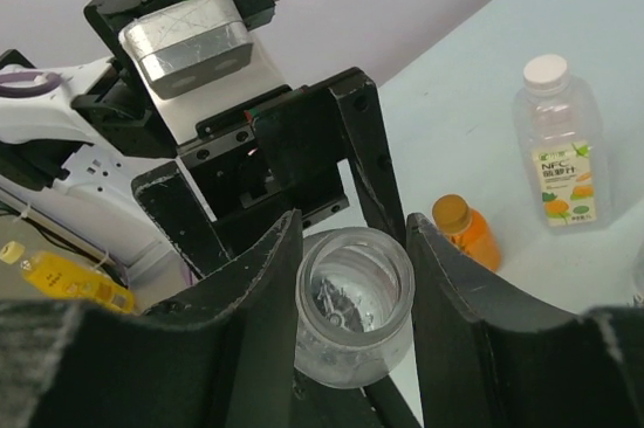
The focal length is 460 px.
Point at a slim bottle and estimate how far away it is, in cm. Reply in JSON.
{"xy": [48, 271], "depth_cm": 69.6}
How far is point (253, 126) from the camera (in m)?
0.217
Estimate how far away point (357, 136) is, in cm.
22.4
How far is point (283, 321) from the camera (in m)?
0.099
